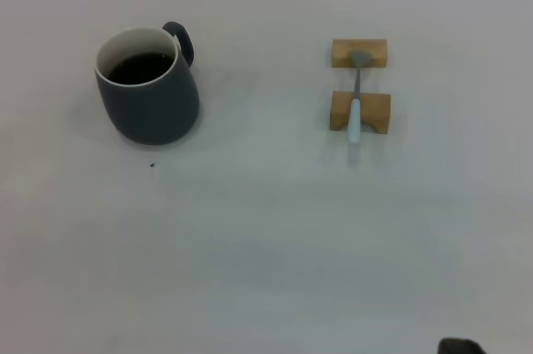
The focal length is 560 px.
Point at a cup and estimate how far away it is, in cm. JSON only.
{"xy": [152, 102], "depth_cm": 54.1}
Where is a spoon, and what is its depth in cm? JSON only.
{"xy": [356, 120], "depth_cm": 56.9}
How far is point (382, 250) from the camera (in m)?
0.52
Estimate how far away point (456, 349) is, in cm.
11.5
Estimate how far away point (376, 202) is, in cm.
55.1
